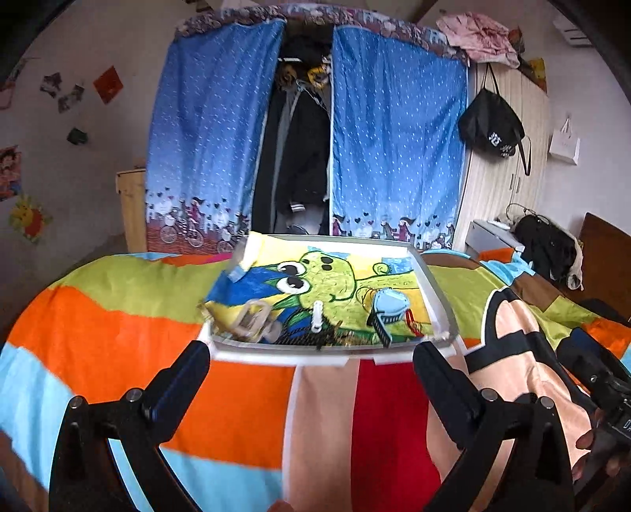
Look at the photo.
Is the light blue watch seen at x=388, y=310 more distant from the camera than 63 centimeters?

No.

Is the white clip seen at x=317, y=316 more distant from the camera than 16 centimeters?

Yes.

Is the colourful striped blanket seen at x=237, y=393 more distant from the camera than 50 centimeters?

No.

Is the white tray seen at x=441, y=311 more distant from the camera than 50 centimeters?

No.

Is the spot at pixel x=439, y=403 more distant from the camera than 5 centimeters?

Yes.

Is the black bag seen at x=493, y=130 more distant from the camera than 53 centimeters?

Yes.

